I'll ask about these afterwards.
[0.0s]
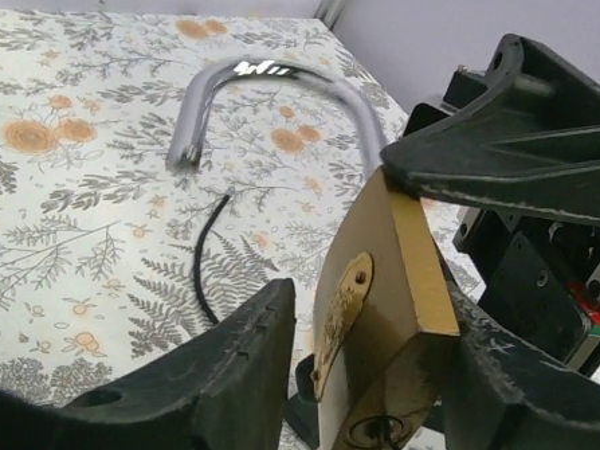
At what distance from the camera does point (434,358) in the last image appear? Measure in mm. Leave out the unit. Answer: 109
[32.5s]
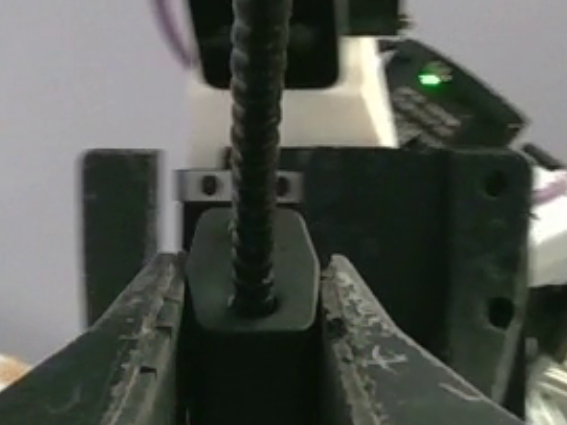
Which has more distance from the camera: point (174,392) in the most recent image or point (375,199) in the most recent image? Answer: point (375,199) in the most recent image
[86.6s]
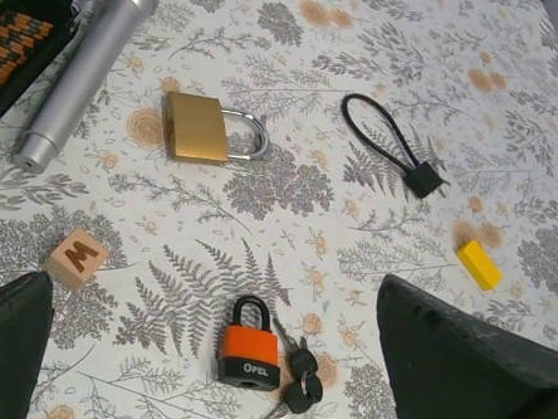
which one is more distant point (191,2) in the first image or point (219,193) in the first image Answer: point (191,2) in the first image
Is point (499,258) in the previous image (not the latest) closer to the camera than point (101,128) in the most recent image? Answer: Yes.
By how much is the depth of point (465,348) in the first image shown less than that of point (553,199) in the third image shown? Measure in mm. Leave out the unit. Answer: 633
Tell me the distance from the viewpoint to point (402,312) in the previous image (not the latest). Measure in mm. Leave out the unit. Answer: 238
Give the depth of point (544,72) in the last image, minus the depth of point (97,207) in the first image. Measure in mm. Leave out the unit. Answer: 368
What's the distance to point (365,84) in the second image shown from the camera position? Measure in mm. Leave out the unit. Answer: 257
